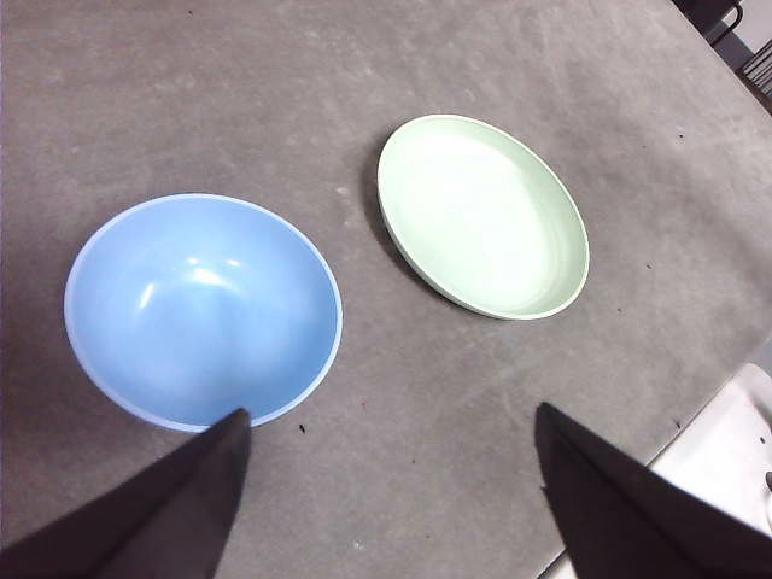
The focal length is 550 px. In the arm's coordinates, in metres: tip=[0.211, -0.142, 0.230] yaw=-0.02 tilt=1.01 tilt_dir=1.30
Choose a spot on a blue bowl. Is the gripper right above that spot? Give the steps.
Blue bowl: at (205, 313)
Spot straight below the gripper: (253, 564)
Error right in the image ≈ -0.050 m
Error up in the image ≈ 0.130 m
Image right, in the arm's axes = (cos(yaw), sin(yaw)) = (cos(-0.02), sin(-0.02)) = (1.000, -0.020)
Image up, in the arm's axes = (-sin(yaw), cos(yaw)) = (0.020, 1.000)
Move = error right * image right + error up * image up = -0.050 * (1.000, -0.020) + 0.130 * (0.020, 1.000) = (-0.047, 0.131) m
Target = tip + move = (0.211, -0.142) + (-0.047, 0.131) = (0.164, -0.011) m
Distance to move = sqrt((-0.047)^2 + 0.131^2) = 0.139 m
Lined up (within 0.02 m)? 0.139 >= 0.02, so no
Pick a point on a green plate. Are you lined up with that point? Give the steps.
Green plate: at (484, 220)
Spot straight below the gripper: (253, 564)
Error right in the image ≈ 0.159 m
Error up in the image ≈ 0.274 m
Image right, in the arm's axes = (cos(yaw), sin(yaw)) = (cos(-0.02), sin(-0.02)) = (1.000, -0.020)
Image up, in the arm's axes = (-sin(yaw), cos(yaw)) = (0.020, 1.000)
Move = error right * image right + error up * image up = 0.159 * (1.000, -0.020) + 0.274 * (0.020, 1.000) = (0.164, 0.271) m
Target = tip + move = (0.211, -0.142) + (0.164, 0.271) = (0.375, 0.129) m
Distance to move = sqrt(0.164^2 + 0.271^2) = 0.317 m
Lined up (within 0.02 m)? 0.317 >= 0.02, so no
